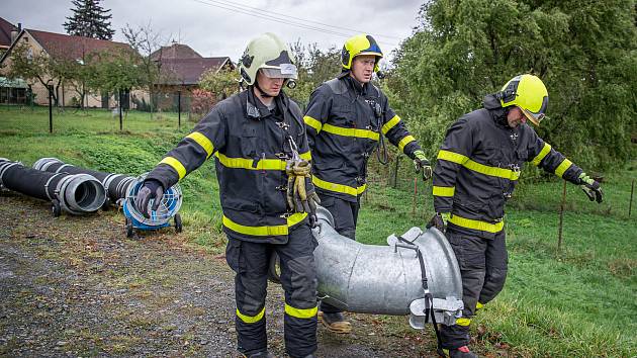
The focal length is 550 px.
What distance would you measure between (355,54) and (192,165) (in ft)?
6.20

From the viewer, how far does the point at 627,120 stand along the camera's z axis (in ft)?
59.6

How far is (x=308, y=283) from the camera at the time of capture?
3598mm

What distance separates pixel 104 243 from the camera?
23.3 ft

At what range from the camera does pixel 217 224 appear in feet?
27.2

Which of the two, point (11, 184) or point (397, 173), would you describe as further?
point (397, 173)

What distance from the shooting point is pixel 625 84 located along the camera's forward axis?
17.5 metres

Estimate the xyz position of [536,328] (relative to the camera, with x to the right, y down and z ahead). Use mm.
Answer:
(1907, 1305, 4824)

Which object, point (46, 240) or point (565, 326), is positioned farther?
point (46, 240)

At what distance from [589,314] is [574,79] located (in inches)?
449

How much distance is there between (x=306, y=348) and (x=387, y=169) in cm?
1624

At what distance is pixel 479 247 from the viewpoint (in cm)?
411

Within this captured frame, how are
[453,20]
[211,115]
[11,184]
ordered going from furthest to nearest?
[453,20]
[11,184]
[211,115]

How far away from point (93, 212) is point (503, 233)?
6523 mm

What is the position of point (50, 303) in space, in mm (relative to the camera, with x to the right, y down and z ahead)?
(-2399, 1116, 4926)

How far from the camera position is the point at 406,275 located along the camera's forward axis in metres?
3.61

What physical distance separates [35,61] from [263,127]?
2924 centimetres

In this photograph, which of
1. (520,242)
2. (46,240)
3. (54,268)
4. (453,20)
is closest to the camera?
(54,268)

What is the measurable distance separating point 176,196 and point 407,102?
14.0m

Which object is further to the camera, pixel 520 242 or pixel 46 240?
pixel 520 242

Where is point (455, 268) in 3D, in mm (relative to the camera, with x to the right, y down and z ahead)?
(911, 595, 3664)

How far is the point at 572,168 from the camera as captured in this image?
4617mm

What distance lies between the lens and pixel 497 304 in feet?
17.3
